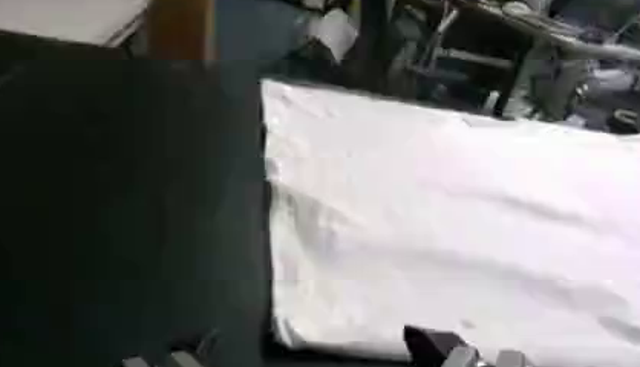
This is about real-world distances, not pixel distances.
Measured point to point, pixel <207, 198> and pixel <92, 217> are 9.7 cm apart.
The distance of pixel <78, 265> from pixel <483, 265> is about 30.5 cm.
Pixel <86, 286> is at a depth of 30.8 cm.
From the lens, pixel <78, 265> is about 32.4 cm away.
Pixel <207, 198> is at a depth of 43.5 cm.
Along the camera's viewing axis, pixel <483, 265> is 41.2 cm out.
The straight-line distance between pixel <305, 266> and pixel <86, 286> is 14.9 cm.
